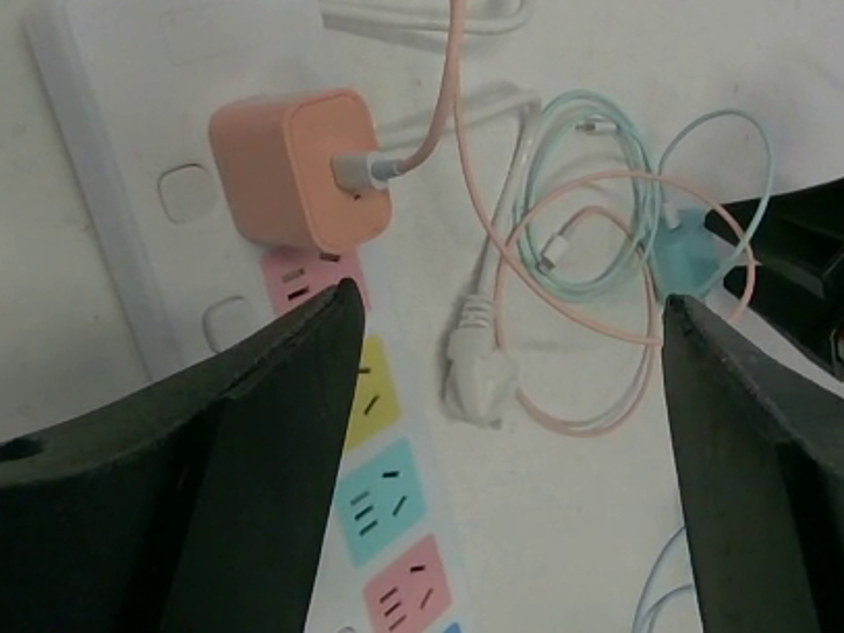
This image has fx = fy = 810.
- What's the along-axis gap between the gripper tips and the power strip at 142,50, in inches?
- 4 inches
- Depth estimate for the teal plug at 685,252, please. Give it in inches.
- 18 inches
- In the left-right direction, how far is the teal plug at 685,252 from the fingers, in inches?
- right 3 inches
